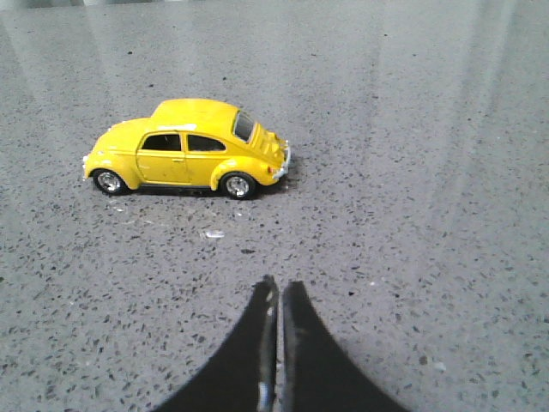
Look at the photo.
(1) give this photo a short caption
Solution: yellow toy car on a speckled gray surface
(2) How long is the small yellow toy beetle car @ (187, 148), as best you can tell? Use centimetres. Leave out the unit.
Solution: 10.6
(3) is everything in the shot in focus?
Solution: no, the dark shape at the bottom edge is blurry while the middle of the scene is fairly sharp.
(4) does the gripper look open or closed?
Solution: closed, or very nearly
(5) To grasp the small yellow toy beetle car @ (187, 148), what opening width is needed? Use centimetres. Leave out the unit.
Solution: 4.9
